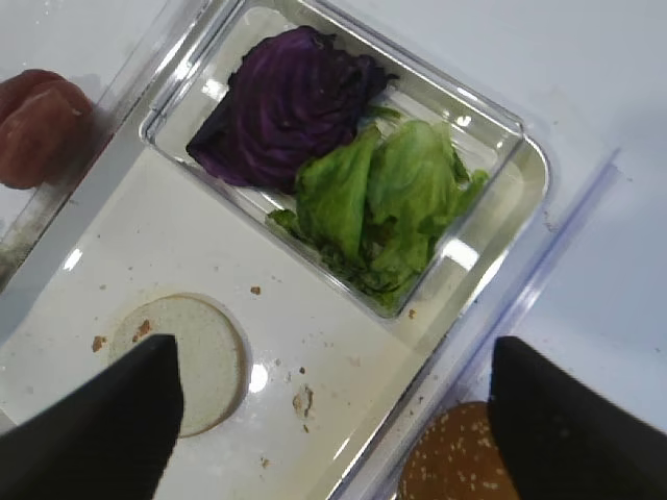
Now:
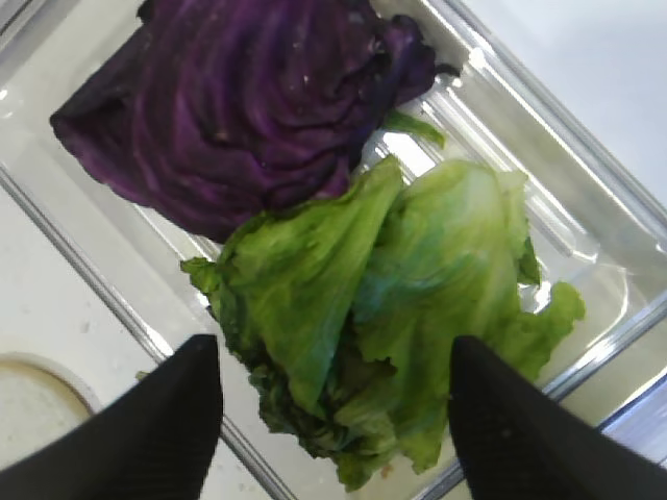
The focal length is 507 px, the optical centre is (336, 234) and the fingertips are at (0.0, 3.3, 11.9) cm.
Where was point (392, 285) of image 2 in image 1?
[385, 187]
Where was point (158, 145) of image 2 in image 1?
[253, 138]
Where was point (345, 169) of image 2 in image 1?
[349, 133]
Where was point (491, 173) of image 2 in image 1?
[427, 123]
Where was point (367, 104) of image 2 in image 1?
[354, 97]
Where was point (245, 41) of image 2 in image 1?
[289, 77]
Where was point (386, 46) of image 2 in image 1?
[358, 68]
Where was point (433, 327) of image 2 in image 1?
[411, 204]
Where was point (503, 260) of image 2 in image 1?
[442, 165]
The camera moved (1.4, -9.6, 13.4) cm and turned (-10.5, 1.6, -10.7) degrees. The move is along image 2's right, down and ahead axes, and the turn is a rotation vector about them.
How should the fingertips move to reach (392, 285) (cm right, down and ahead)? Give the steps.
Match in image 1: (385, 187)
Lens distortion: small
With the camera's turn undone = (385, 187) rotated by (10.5, -1.6, 10.7) degrees = (389, 100)
Parallax in y = 100 − 285 = -185 px
Pixels from centre = 100 − 234 = -134 px
Depth = (focal length × move down − pixels from centre × move ahead) ÷ parallax = (507 × (-9.6) − (-134) × 13.4) ÷ (-185) = (-4867.2 − (-1795.6)) ÷ (-185) = -3071.6 ÷ (-185) = 16.6 cm
Right of the camera = (x − centre x) × depth ÷ focal length = (392 − 336) × 16.6 ÷ 507 = 1.8 cm
Down from the camera = (y − centre y) × depth ÷ focal length = (285 − 234) × 16.6 ÷ 507 = 1.7 cm
From the fingertips = (right, down, depth) − fingertips = (1.8, 1.7, 16.6) − (0.0, 3.3, 11.9) = (1.8, -1.6, 4.7) cm
Is that point where the fingertips would close? no
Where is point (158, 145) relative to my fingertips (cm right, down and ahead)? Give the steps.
Match in image 1: (253, 138)
Lens distortion: small
With the camera's turn undone = (253, 138) rotated by (10.5, -1.6, 10.7) degrees = (263, 21)
Parallax in y = 21 − 145 = -124 px
Pixels from centre = 21 − 234 = -213 px
Depth = (focal length × move down − pixels from centre × move ahead) ÷ parallax = (507 × (-9.6) − (-213) × 13.4) ÷ (-124) = (-4867.2 − (-2854.2)) ÷ (-124) = -2013 ÷ (-124) = 16.2 cm
Right of the camera = (x − centre x) × depth ÷ focal length = (158 − 336) × 16.2 ÷ 507 = -5.7 cm
Down from the camera = (y − centre y) × depth ÷ focal length = (145 − 234) × 16.2 ÷ 507 = -2.8 cm
From the fingertips = (right, down, depth) − fingertips = (-5.7, -2.8, 16.2) − (0.0, 3.3, 11.9) = (-5.7, -6.1, 4.3) cm
Is that point where the fingertips would close? no
